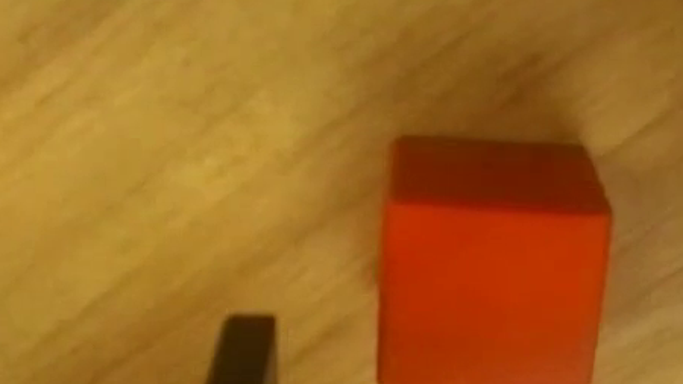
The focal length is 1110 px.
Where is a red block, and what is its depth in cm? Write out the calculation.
Pixel: (498, 205)
Endpoints: (383, 260), (604, 275)
Size in the image = √((604 - 383)² + (275 - 260)²) = 222 px
Physical size ≈ 3.2 cm
Depth = focal length × physical size / size in the image = 1110 × 3.2 / 222 = 16.0 cm
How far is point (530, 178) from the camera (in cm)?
17.0
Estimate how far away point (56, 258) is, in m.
0.198
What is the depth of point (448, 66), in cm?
17.9
